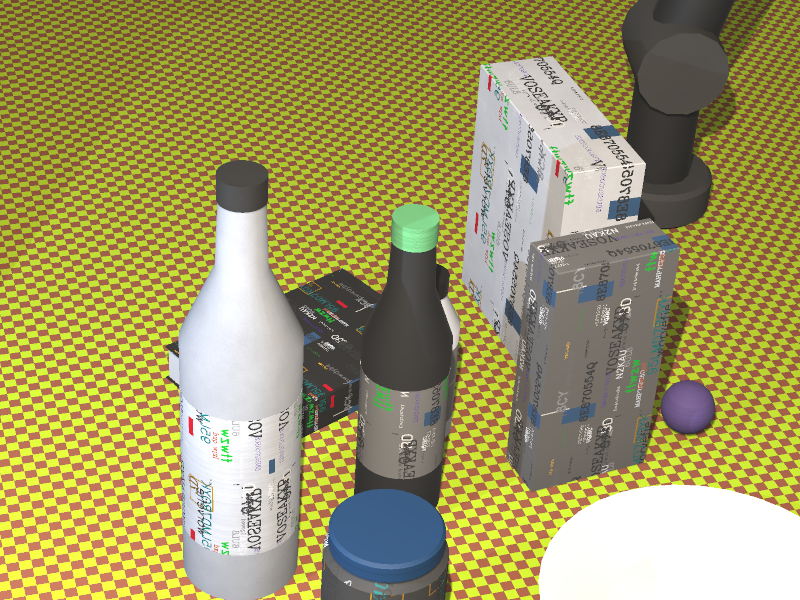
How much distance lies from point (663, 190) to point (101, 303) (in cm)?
49.0

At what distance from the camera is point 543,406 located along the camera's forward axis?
122.7 cm

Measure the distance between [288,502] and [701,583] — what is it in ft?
0.933

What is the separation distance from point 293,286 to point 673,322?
0.309 m

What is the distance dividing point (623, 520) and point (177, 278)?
44.1 centimetres

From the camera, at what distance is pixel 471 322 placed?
143.6 cm

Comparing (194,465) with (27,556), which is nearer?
(194,465)

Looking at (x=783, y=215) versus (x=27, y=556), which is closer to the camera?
(x=27, y=556)

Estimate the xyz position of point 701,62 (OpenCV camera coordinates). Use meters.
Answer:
(0.248, -0.195, 1.477)

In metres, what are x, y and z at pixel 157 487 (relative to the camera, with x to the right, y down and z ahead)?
(-0.169, 0.131, 1.255)

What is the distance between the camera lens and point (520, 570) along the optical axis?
120.6cm

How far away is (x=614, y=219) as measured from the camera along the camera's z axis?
4.202 feet

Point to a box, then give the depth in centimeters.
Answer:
(537,180), 129.7 centimeters

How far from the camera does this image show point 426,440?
3.942ft

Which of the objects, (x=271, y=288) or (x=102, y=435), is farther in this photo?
(x=102, y=435)

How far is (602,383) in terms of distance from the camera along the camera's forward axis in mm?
1239

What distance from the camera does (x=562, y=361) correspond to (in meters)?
1.210

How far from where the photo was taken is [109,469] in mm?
1268
